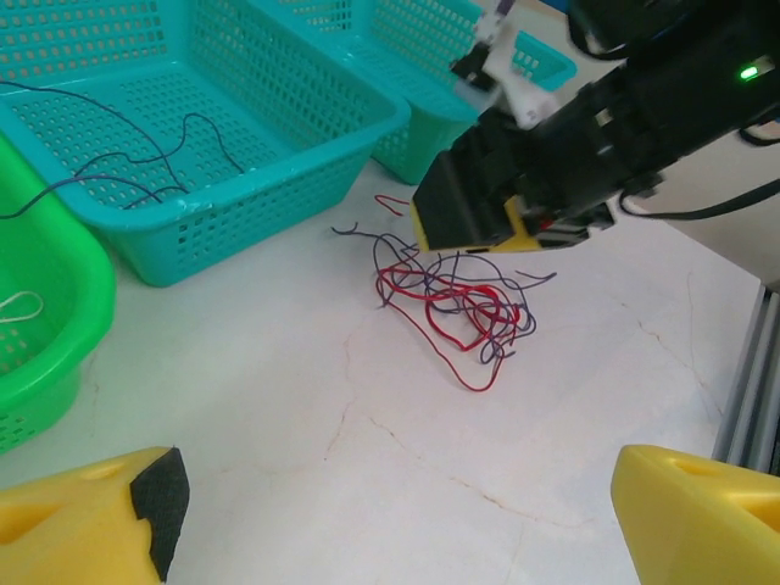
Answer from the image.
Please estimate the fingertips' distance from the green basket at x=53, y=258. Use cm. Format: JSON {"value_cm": 24.9}
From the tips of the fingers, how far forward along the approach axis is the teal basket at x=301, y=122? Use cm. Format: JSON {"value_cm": 41.9}
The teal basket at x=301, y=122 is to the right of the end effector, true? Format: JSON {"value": false}
